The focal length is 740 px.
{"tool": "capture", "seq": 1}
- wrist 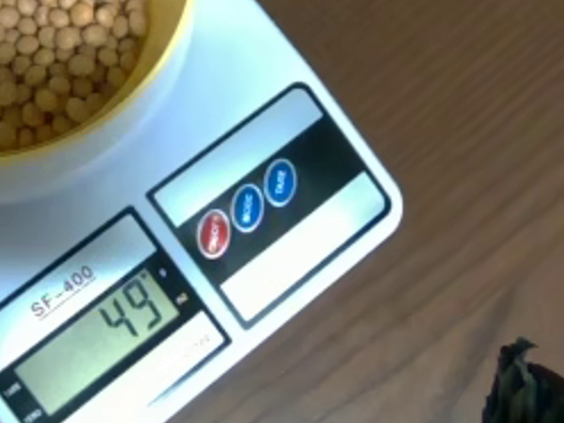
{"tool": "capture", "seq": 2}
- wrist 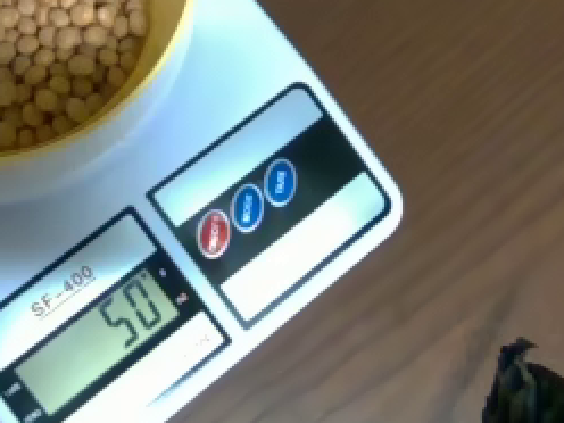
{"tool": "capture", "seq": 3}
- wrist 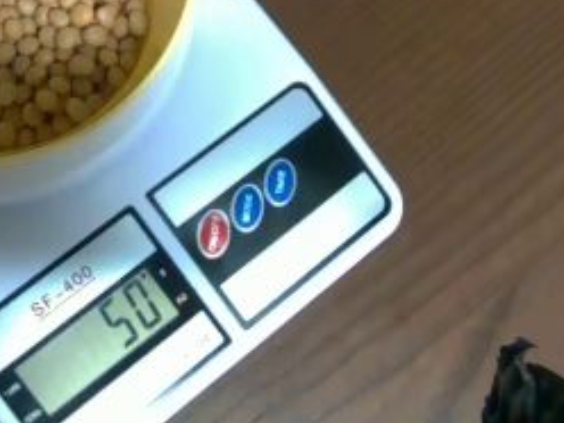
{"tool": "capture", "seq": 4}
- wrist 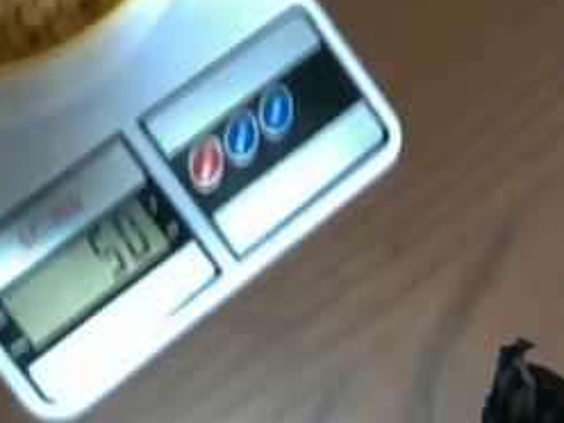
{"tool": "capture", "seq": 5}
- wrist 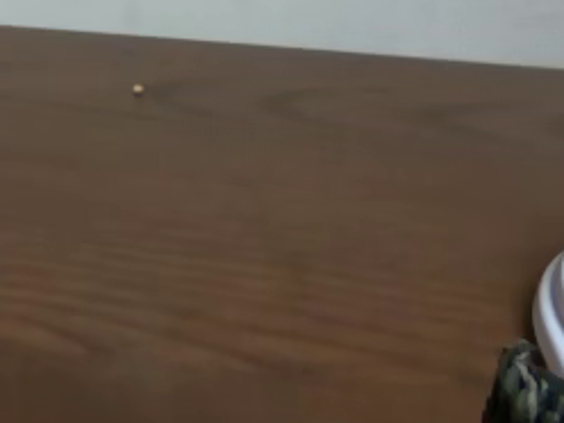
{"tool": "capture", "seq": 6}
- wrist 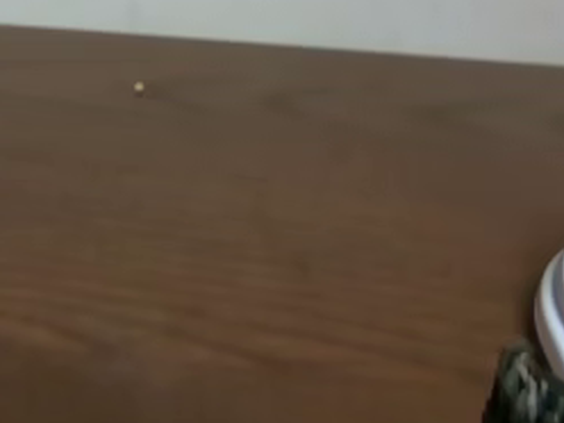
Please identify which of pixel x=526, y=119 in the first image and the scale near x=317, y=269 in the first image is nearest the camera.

scale near x=317, y=269 in the first image

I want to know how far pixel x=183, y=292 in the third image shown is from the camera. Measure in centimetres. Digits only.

24.1

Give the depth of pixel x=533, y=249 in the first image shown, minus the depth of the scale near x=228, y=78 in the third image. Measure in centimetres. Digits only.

4.4

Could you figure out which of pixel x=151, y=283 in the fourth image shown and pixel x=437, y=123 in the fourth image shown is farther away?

pixel x=437, y=123 in the fourth image shown

